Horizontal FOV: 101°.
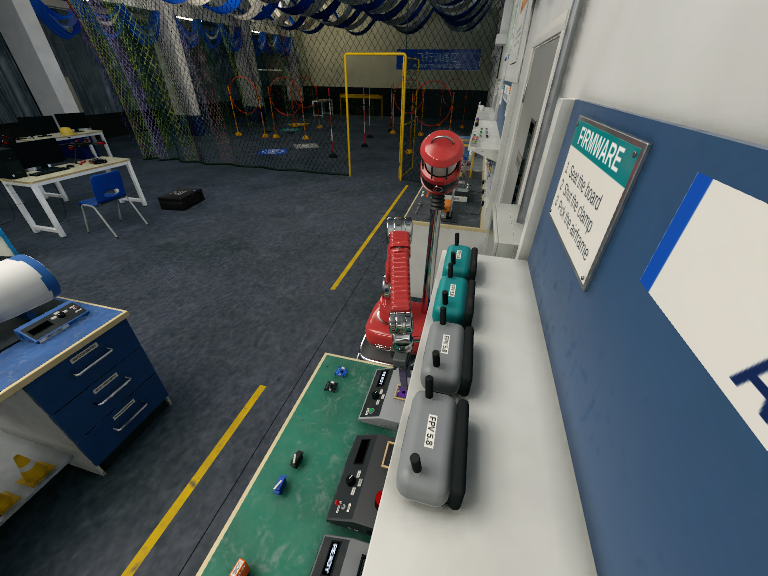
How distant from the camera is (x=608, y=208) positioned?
458 mm

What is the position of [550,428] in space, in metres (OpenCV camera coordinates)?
(0.263, 0.222, 0.506)

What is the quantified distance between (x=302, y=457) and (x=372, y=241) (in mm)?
3512

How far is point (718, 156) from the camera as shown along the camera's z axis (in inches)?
10.95

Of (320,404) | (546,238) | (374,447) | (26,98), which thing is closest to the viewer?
(546,238)

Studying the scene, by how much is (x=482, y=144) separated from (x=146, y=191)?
6.333m

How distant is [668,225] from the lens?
1.085 feet

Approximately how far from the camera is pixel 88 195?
5796mm

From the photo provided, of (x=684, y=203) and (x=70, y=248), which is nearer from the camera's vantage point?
(x=684, y=203)

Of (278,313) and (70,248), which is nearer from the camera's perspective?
(278,313)

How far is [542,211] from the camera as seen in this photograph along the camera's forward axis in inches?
34.42

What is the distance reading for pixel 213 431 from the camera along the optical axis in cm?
203.3

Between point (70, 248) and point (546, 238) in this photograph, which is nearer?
point (546, 238)

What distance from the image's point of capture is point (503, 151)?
2369mm

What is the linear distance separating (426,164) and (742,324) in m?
1.108

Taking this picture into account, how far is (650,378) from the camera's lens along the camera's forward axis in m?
0.321

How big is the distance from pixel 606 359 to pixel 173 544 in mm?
2073

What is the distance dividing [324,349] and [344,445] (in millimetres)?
1571

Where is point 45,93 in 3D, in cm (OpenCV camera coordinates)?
(-776.5, -446.2, 734.5)

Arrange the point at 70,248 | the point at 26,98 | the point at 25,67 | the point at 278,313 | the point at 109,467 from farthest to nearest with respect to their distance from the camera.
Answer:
the point at 26,98, the point at 25,67, the point at 70,248, the point at 278,313, the point at 109,467

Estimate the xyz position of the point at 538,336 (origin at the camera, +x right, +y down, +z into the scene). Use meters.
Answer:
(0.330, 0.104, 0.685)

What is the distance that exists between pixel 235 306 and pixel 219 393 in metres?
1.055

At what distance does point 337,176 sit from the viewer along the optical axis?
23.264ft
